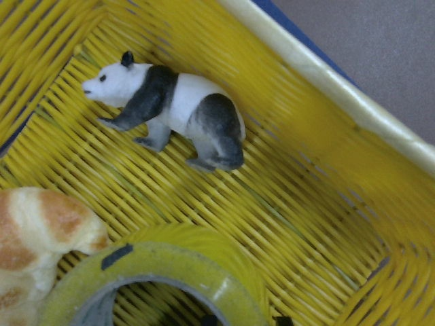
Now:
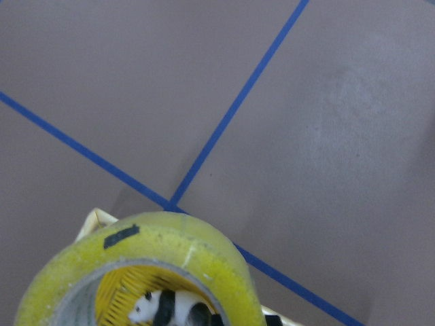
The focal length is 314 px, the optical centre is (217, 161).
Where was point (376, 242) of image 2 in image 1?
out of view
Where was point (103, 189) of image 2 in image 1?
out of view
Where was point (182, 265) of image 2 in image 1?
moved
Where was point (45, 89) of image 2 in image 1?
out of view
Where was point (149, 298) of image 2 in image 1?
[128, 65]
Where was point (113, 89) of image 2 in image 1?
out of view
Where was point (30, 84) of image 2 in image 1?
out of view
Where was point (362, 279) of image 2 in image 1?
out of view
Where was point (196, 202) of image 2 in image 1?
out of view
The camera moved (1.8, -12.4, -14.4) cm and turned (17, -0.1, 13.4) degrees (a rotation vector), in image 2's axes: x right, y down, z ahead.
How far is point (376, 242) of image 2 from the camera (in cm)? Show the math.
Match in image 1: out of view, so can't triangulate
Depth ≈ 33.9 cm
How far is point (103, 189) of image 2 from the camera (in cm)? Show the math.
Match in image 1: out of view, so can't triangulate
Depth ≈ 37.7 cm
